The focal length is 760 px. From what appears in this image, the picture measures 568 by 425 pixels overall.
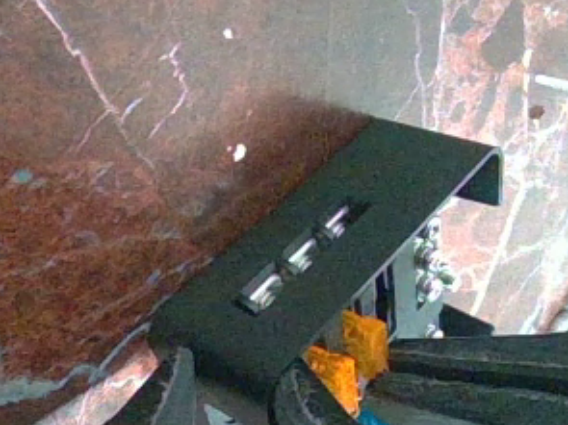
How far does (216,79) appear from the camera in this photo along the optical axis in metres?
0.144

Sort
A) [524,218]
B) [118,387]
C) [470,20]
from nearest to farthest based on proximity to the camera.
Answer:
[118,387] < [470,20] < [524,218]

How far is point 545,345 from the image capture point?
14.4 cm

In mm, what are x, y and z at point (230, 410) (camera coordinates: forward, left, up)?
(143, 11, -38)

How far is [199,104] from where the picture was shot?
0.143m

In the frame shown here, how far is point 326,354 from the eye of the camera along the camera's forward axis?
0.495 feet

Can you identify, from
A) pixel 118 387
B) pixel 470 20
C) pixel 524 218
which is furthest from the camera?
pixel 524 218

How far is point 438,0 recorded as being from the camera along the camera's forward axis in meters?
0.199

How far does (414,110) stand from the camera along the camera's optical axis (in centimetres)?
20.8

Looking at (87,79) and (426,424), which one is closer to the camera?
(87,79)

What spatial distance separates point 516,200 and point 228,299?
0.580ft

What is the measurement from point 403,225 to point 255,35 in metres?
0.049

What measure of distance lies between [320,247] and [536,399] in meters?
0.052

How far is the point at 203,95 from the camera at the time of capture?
5.61 inches

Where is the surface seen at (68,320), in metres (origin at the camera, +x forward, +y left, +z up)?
(0.132, 0.039, -0.019)

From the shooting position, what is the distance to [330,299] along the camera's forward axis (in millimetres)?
144

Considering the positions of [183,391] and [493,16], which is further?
[493,16]

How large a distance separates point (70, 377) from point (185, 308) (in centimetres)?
2.6

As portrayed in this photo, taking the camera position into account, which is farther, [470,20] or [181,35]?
[470,20]

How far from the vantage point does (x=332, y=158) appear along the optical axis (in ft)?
0.590

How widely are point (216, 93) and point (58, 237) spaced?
0.137 feet

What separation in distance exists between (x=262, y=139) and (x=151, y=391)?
0.213 feet

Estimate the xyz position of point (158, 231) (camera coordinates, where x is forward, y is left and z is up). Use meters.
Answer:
(0.144, 0.024, -0.004)
